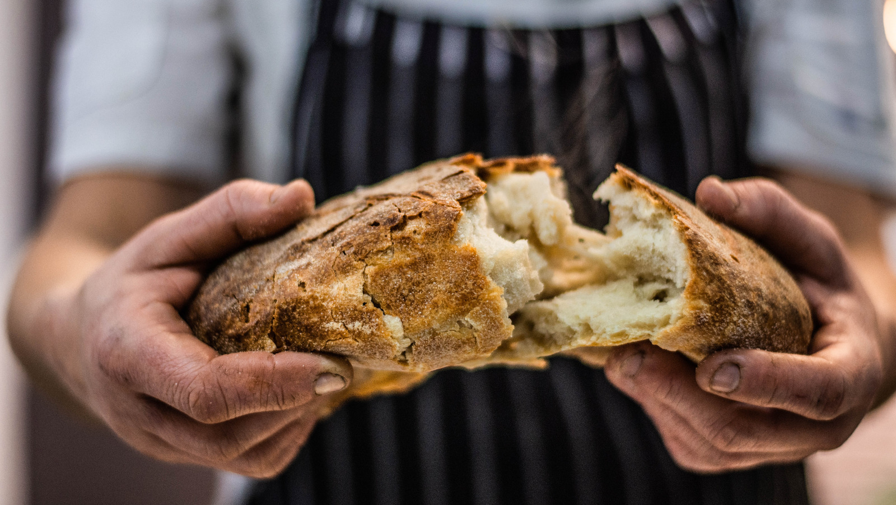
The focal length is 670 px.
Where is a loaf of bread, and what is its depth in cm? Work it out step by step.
Location: (499, 276)
Endpoints: (204, 285), (786, 271)
Size in the image = √((786 - 204)² + (285 - 271)²) = 582 px
Actual size ≈ 24.0 cm
Distance from the camera = focal length · actual size / size in the image = 670 · 24.0 / 582 = 27.6 cm
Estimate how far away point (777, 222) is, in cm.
32.2
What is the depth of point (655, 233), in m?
0.285
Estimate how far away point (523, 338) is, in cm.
30.2
